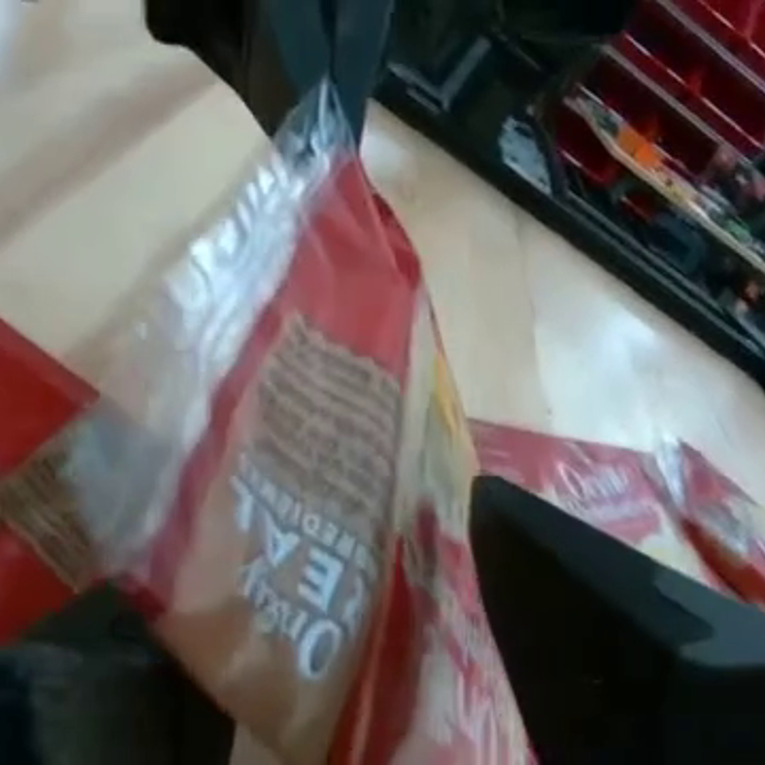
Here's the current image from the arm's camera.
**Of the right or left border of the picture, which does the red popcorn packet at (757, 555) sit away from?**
left

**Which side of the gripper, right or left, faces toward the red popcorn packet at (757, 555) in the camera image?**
right

